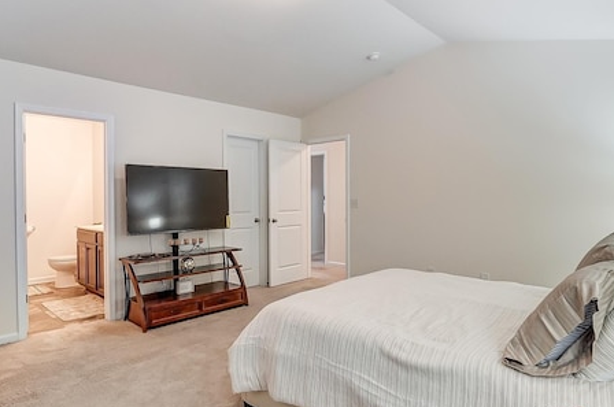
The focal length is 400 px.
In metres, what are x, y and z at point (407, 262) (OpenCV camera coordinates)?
(1.17, 0.69, 4.67)

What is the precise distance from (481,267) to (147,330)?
3342 millimetres

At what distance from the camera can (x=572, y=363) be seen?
54.3 inches

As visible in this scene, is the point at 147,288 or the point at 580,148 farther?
the point at 147,288

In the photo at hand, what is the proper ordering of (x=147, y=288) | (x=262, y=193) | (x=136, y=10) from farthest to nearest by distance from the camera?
1. (x=262, y=193)
2. (x=147, y=288)
3. (x=136, y=10)

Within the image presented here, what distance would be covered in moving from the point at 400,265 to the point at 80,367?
335cm

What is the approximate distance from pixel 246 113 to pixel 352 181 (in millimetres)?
1630

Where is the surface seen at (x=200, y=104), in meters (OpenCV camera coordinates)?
(-1.23, -1.14, 4.61)

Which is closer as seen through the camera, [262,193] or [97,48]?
[97,48]

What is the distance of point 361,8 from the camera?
3.46m

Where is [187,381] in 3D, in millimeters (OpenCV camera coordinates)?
(-787, 1168, 2621)

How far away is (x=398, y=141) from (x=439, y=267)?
1.52m

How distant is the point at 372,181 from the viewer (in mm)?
4965

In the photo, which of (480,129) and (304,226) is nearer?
(480,129)

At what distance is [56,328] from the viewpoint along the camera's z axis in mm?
3696

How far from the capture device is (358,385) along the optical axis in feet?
5.54

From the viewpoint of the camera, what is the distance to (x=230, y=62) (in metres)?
3.97

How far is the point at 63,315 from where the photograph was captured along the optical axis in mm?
4082

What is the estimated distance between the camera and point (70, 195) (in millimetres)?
5783

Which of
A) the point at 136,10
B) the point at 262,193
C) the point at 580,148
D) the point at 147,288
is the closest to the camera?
the point at 136,10

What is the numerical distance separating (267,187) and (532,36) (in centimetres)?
336

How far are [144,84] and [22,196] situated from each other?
1.54 metres

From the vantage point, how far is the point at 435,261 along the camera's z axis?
4469 mm
